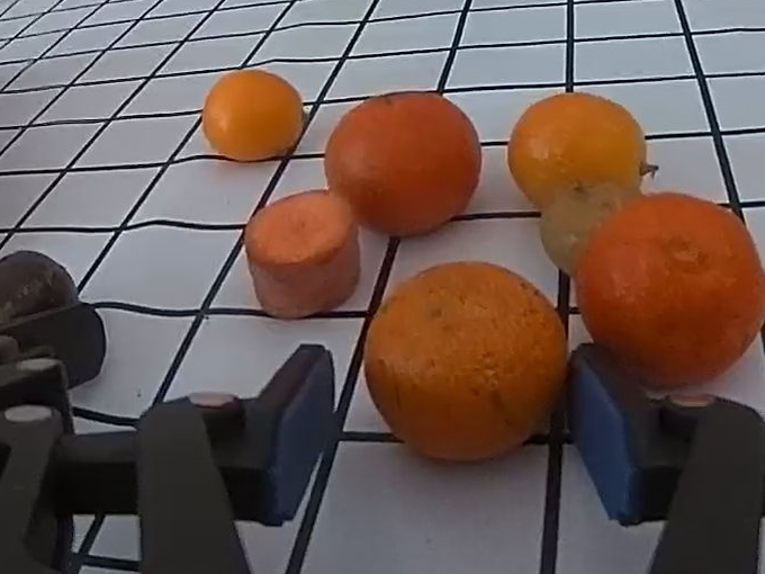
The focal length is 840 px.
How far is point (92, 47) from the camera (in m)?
0.42
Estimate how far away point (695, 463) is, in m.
0.08
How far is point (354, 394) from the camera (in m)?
0.18
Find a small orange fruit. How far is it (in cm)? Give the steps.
Pixel: (401, 157)
Endpoints: (357, 106), (455, 215)
Apparent size = √((455 − 357)² + (215 − 106)²) = 147 px
True size ≈ 4.0 cm
Distance from the camera = focal length × true size ÷ apparent size = 840 × 4.0 ÷ 147 = 22.9 cm
